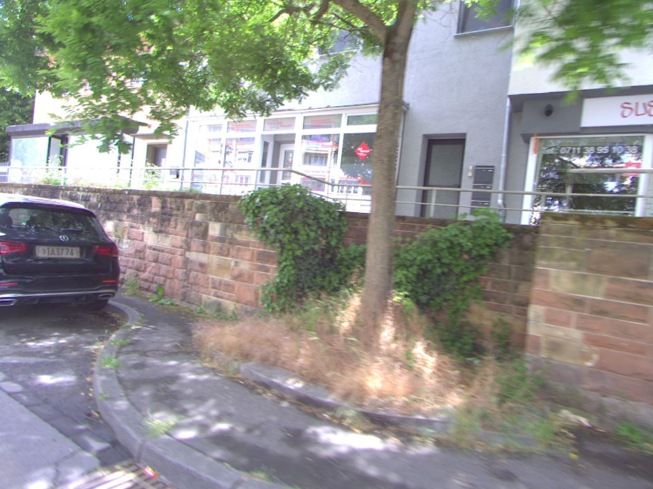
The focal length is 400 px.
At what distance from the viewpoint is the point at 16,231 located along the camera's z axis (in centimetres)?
521

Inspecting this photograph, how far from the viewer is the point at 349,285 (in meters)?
6.05

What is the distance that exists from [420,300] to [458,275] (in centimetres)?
62

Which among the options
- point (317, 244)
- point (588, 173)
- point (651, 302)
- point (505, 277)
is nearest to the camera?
point (651, 302)

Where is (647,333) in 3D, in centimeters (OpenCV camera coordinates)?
(279, 74, 331)

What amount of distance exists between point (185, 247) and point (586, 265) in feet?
19.0

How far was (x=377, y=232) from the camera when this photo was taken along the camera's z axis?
182 inches

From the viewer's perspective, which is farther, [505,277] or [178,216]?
[178,216]

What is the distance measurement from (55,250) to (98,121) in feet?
8.98

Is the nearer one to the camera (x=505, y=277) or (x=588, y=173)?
(x=588, y=173)

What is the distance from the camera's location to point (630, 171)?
3604mm

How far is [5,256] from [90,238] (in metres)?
0.95

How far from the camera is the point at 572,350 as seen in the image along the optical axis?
3.63m

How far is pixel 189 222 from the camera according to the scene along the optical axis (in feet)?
22.7

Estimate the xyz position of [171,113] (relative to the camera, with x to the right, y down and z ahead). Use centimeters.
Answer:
(-134, -109, 361)

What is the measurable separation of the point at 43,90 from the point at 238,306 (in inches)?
147

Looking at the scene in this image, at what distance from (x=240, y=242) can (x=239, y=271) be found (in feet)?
1.40

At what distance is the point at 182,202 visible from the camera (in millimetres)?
7070

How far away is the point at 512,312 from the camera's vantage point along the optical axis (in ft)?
17.1

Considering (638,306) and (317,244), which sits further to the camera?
(317,244)

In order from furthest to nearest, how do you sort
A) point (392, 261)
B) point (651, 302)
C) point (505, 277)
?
point (505, 277)
point (392, 261)
point (651, 302)

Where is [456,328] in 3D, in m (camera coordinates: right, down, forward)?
(1.78, 1.11, 5.39)

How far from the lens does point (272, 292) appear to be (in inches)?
225
